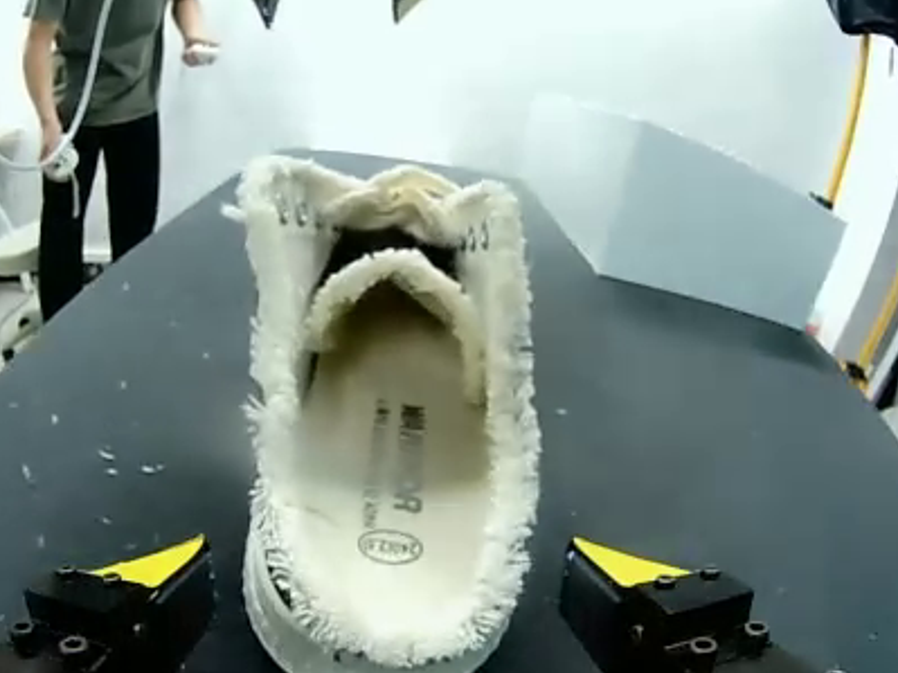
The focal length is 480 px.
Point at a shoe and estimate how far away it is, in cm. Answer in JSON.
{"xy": [379, 638], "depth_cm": 8.1}
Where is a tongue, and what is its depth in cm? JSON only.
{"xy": [403, 266], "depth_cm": 13.9}
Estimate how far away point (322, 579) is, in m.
0.091
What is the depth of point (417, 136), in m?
1.429
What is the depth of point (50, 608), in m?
0.061
